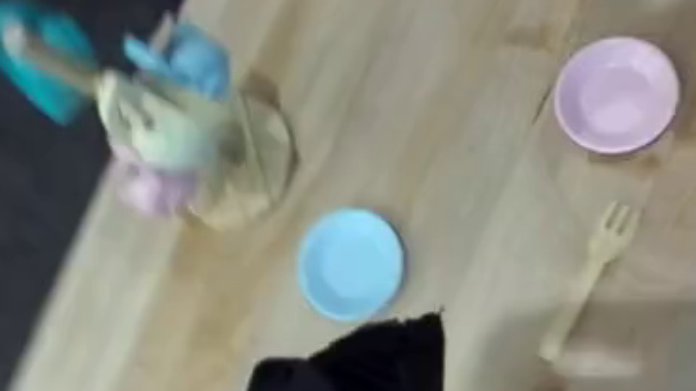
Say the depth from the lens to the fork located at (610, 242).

44.9 centimetres

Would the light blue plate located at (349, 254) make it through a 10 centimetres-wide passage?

Yes

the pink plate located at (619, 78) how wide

7.8 centimetres

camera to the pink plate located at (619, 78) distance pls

45.8 centimetres

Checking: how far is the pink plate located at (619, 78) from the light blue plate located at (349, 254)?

22.1 centimetres

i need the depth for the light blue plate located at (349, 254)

49.5 centimetres

